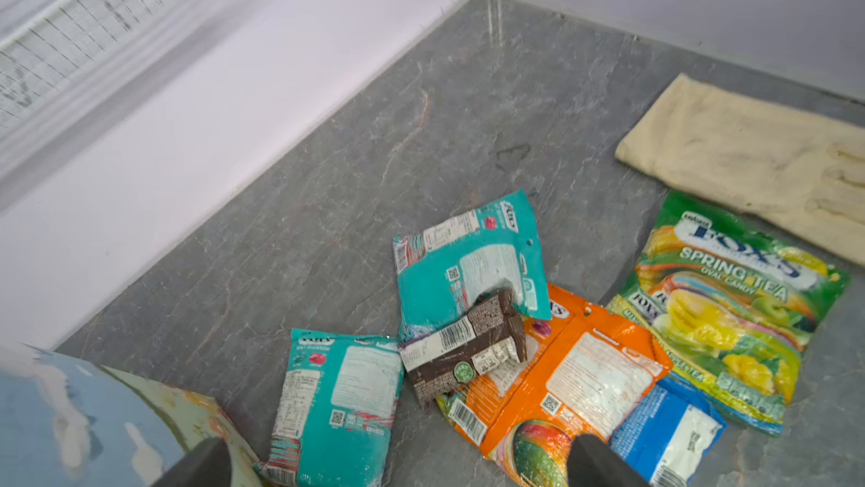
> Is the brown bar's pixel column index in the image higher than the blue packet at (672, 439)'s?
No.
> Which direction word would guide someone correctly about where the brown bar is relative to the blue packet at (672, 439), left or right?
Left.
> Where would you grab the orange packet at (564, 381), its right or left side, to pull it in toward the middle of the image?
Left.
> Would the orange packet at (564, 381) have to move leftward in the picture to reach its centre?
Yes.
